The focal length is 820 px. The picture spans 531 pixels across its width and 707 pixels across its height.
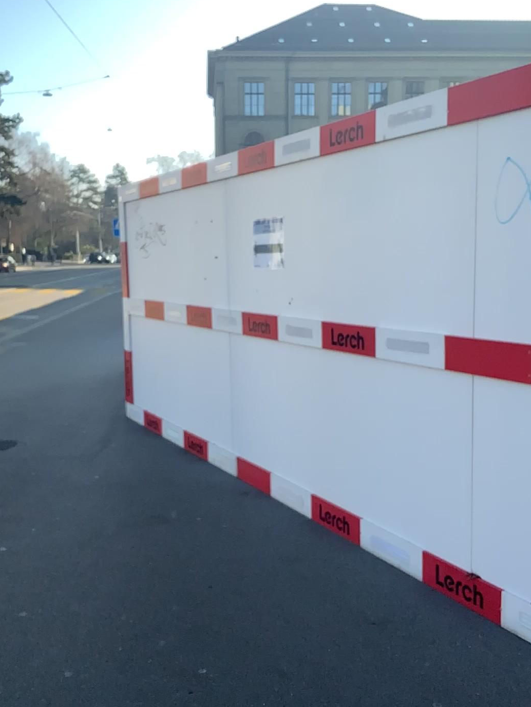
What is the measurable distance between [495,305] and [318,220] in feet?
4.64

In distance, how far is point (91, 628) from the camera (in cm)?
329

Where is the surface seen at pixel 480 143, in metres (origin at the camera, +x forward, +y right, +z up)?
(3.21, 0.83, 0.81)

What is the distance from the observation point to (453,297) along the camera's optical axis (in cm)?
345

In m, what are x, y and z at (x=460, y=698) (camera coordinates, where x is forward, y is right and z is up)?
(2.74, 0.65, -1.14)

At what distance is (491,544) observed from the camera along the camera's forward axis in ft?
10.9

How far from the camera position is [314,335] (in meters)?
4.50

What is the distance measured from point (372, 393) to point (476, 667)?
1.45m

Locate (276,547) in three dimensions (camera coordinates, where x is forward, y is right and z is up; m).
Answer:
(4.18, 0.05, -0.99)

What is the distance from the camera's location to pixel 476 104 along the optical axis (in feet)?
10.5

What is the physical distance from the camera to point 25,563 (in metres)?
4.01

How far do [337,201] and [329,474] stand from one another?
57.0 inches

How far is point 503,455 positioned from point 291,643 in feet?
3.60

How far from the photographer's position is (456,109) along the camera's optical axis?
327cm

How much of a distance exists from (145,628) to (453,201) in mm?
2138

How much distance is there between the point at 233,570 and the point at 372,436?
3.07 feet

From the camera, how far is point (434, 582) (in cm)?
362

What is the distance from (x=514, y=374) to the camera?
3139 mm
